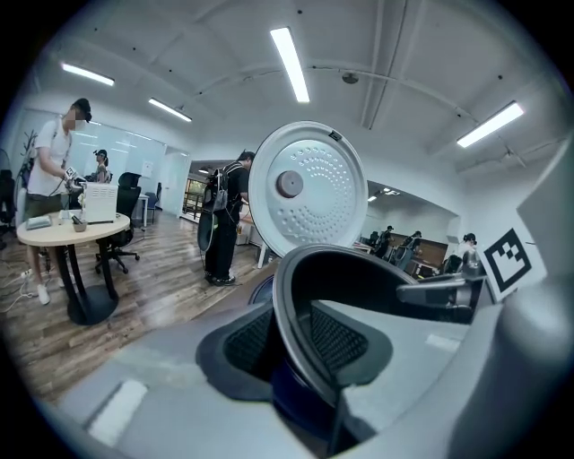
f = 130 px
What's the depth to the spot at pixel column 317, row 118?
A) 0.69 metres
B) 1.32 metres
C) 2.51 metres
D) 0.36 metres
C
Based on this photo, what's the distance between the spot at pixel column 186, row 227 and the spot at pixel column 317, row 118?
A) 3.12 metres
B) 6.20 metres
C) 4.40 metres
C
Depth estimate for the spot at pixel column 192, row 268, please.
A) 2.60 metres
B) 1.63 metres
B
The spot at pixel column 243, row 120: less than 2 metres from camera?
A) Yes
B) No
B
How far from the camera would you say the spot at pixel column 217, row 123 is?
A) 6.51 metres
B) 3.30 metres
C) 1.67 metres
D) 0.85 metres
B
